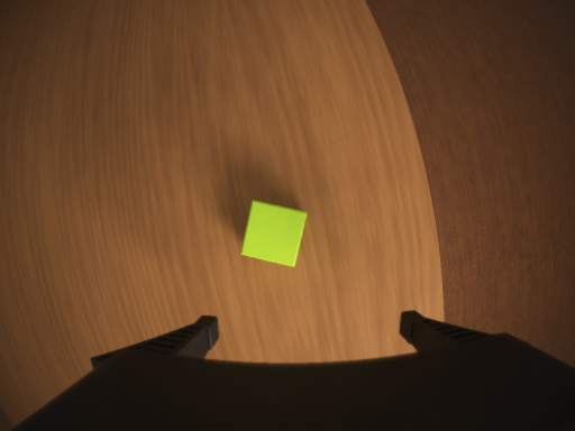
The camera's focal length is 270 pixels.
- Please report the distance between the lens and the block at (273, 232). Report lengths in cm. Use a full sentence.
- The camera sees the block at (273, 232) at a depth of 16.7 centimetres.
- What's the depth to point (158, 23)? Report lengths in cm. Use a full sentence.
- The camera is separated from point (158, 23) by 19.5 centimetres.
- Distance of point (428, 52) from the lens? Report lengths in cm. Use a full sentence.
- Measured from the camera, point (428, 52) is 81.0 centimetres away.
